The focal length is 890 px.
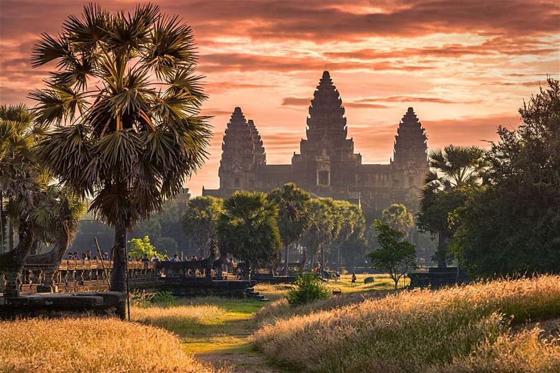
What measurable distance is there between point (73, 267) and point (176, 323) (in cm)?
1396

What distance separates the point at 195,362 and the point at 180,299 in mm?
30609

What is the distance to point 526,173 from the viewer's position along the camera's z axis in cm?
3659

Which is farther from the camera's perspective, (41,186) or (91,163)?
(41,186)

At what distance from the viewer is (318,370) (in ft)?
59.9

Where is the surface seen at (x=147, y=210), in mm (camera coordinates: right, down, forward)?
(-3897, 706, 26281)

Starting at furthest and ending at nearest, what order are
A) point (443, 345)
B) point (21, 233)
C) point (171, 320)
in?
point (21, 233)
point (171, 320)
point (443, 345)

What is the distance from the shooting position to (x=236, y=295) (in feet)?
171

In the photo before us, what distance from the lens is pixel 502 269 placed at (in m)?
38.3

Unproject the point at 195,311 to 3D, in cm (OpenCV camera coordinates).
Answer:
(-349, 513, 3666)

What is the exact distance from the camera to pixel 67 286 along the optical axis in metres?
42.3

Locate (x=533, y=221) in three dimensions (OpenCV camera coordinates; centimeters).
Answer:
(1055, 144, 3709)

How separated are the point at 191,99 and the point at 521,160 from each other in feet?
55.0

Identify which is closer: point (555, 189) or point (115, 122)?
point (115, 122)

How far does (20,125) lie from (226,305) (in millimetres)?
14217

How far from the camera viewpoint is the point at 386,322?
18.5 metres

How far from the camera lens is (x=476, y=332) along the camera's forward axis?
1636 cm

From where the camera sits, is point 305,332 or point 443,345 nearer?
point 443,345

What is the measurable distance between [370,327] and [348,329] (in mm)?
716

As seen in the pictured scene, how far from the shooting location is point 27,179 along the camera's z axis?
127 feet

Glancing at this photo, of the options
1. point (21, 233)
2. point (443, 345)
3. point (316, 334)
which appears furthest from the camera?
point (21, 233)

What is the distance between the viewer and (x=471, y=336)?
1630 cm

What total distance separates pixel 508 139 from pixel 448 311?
22.7 meters
